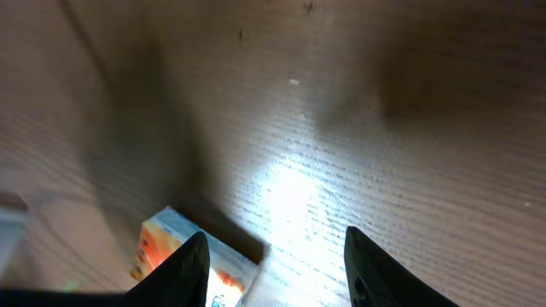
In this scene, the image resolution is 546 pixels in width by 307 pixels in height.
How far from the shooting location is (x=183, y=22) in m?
0.155

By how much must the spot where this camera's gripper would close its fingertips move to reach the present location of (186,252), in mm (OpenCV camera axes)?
(-24, -6, -16)

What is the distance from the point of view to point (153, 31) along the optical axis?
0.163 meters

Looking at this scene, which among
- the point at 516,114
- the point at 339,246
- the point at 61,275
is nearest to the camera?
the point at 516,114

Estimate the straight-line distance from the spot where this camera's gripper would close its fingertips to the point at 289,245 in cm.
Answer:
7.4

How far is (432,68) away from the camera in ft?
0.389

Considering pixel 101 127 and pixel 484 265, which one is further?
pixel 101 127

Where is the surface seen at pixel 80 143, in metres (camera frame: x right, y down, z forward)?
(-0.145, -0.007, 0.210)

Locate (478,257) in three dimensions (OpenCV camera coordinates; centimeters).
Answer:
(9.9, 5.0, 13.0)

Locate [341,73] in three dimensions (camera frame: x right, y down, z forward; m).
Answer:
(0.034, -0.038, 0.132)

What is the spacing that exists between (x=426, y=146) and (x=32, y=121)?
0.284m

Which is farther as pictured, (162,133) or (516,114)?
(162,133)

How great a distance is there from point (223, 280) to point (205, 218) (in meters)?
0.040

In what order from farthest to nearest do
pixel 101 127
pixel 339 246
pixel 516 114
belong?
pixel 101 127
pixel 339 246
pixel 516 114

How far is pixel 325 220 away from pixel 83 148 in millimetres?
187

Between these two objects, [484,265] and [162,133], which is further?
[162,133]

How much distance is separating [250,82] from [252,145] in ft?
0.115

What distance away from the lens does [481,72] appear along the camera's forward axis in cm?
11.3

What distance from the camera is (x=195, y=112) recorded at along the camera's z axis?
0.166 meters

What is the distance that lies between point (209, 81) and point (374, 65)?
8.9cm

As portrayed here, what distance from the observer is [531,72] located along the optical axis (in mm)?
108

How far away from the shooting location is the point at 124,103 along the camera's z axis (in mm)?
184

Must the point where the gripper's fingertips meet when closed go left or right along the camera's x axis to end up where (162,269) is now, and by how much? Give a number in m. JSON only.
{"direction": "left", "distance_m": 0.027}

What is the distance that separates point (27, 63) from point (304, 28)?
21.6 centimetres

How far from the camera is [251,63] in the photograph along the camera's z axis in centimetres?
14.7

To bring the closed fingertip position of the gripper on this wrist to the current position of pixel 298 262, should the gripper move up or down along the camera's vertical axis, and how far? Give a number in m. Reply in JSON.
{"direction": "down", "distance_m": 0.031}

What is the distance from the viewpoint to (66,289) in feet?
0.876
